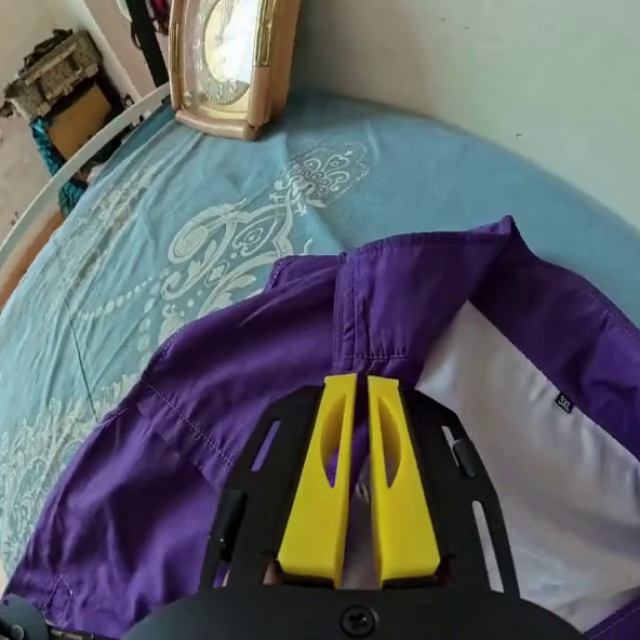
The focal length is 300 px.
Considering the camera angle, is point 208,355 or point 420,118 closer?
point 208,355

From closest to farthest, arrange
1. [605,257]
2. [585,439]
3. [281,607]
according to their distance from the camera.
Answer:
[281,607] → [585,439] → [605,257]

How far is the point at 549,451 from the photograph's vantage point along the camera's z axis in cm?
13.4

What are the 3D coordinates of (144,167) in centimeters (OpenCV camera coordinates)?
(-31.6, -28.5, 47.6)

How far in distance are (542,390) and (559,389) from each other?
13mm

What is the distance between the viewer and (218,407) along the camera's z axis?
199mm

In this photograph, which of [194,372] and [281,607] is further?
[194,372]

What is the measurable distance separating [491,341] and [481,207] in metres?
0.131

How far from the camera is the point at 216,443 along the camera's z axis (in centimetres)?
18.7

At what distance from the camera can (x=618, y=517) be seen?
0.097m

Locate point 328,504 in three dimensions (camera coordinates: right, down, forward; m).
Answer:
(0.001, 0.044, 0.063)

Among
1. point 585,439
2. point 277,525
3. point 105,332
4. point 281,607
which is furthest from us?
point 105,332

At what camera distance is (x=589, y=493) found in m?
0.113

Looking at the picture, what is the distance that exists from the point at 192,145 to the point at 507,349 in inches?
21.00

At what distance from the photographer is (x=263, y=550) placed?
0.053 m

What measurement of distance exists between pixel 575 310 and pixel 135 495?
0.349 metres

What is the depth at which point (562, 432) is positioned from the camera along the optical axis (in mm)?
137

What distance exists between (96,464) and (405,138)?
0.439 meters

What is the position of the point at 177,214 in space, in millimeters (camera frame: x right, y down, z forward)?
(-177, -136, 356)

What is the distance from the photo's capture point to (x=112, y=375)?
269mm

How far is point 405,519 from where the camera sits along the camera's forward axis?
5.8 cm

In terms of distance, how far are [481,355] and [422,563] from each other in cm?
15.1

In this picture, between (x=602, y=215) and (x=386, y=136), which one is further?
(x=386, y=136)
